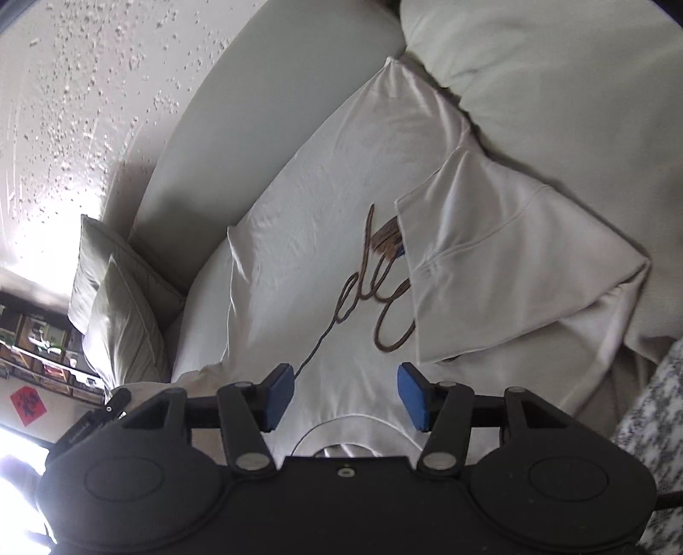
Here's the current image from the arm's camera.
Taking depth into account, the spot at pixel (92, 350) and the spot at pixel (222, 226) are 90.6 cm apart.
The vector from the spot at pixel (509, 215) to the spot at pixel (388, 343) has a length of 12.3 cm.
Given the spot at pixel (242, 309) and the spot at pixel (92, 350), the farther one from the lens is the spot at pixel (92, 350).
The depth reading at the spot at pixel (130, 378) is 71.6 cm.
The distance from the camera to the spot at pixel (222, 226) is 70.7 cm.
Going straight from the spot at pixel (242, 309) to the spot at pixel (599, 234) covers 45.8 cm.
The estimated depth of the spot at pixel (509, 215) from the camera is 18.9 cm.
